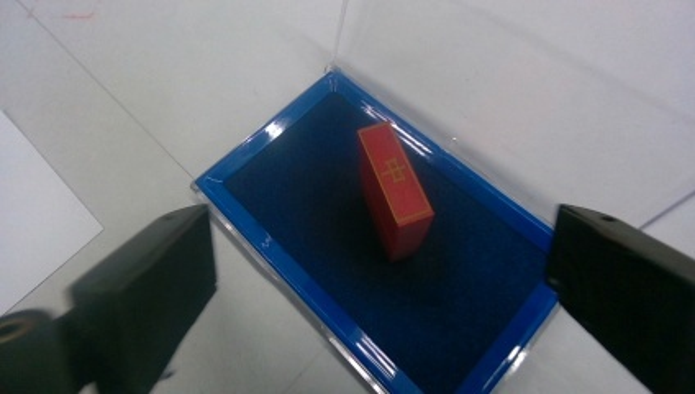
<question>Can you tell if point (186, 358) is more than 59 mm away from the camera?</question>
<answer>yes</answer>
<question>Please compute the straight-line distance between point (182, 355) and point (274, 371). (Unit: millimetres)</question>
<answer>The distance of point (182, 355) from point (274, 371) is about 37 mm.</answer>
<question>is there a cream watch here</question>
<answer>no</answer>
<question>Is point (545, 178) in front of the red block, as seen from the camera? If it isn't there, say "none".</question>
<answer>no</answer>
